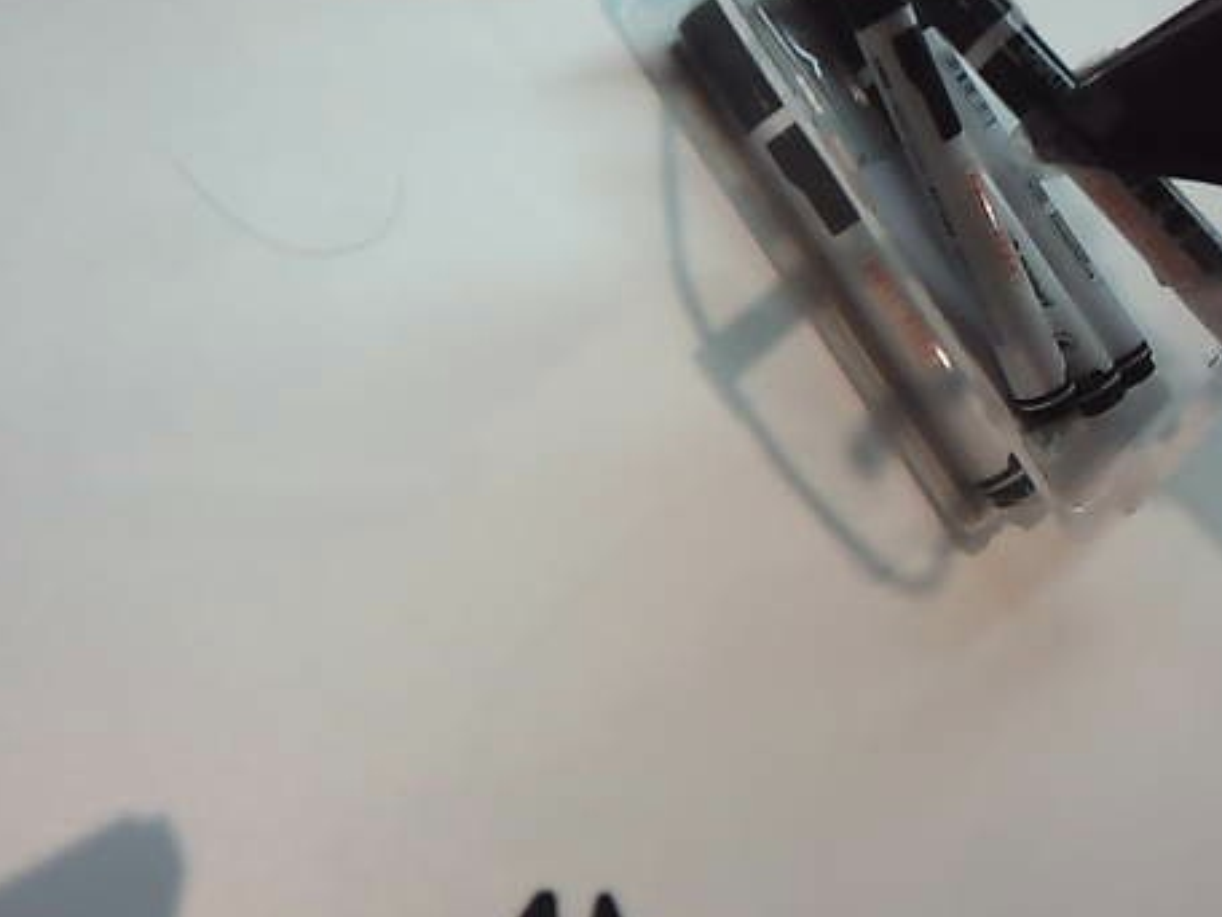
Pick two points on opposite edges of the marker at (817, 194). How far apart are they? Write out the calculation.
Actual size ≈ 14.6 cm
Edge pixels: (700, 7), (1012, 504)
Size in pixels = √((1012 - 700)² + (504 - 7)²) = 587 px
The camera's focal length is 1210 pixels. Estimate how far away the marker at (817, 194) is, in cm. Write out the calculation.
Distance = focal length × actual size / size in pixels = 1210 × 14.6 / 587 = 30.1 cm
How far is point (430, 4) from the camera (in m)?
0.272
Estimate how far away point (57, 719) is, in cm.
19.5
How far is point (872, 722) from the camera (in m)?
0.280
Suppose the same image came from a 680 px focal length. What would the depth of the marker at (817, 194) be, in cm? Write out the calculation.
Distance = focal length × actual size / size in pixels = 680 × 14.6 / 587 = 16.9 cm
